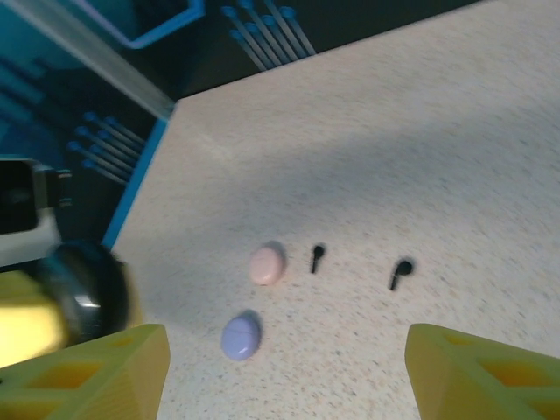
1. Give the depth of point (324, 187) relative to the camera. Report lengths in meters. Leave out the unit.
0.441
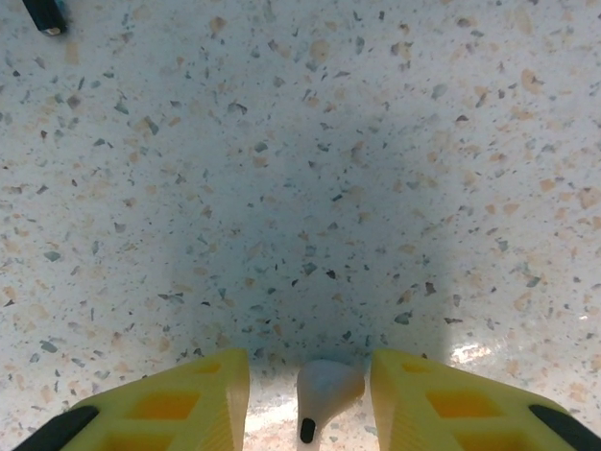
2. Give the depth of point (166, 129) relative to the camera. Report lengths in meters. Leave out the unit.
0.092
